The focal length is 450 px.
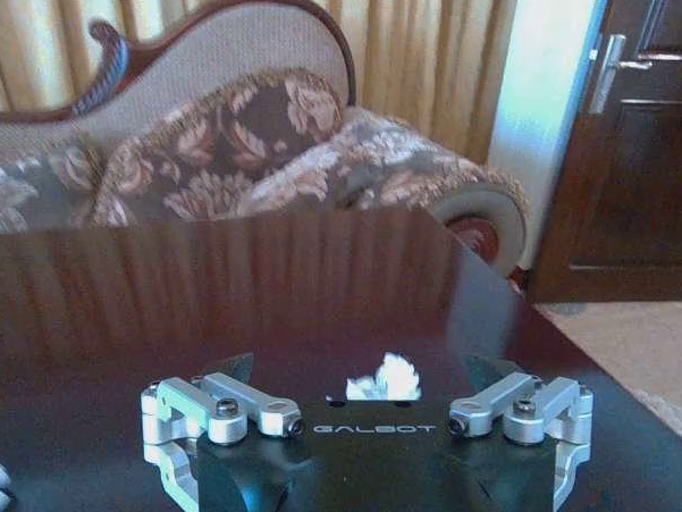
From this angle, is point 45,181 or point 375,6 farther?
point 375,6

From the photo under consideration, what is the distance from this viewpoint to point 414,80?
2202 mm

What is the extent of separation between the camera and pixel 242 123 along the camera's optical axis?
128.8 centimetres

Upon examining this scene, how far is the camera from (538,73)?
1.69 meters

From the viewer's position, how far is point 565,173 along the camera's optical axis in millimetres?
1593

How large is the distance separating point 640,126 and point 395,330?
5.354 feet

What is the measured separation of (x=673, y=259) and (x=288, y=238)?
1.95 meters

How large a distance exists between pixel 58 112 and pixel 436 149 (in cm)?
118.5

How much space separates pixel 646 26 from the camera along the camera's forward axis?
4.504ft

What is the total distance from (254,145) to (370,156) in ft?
1.24

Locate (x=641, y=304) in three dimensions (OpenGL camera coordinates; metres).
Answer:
(1.264, -0.206, -1.859)

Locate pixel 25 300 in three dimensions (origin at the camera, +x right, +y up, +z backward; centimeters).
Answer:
(-23.1, -3.3, -32.1)

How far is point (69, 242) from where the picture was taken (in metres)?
0.40

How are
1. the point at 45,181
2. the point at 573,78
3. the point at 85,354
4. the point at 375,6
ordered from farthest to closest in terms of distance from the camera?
the point at 375,6, the point at 573,78, the point at 45,181, the point at 85,354

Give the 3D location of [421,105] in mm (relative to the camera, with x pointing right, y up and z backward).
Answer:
(402, 754, -2222)

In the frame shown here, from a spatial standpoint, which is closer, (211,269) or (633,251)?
(211,269)

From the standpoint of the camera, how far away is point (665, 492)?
0.717 feet

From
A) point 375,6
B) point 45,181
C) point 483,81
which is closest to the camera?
point 45,181

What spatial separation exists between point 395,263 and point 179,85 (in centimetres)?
126.0

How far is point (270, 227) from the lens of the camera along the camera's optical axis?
459 millimetres

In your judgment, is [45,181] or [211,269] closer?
[211,269]

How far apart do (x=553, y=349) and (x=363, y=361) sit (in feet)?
0.45

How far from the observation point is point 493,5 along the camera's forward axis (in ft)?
7.08
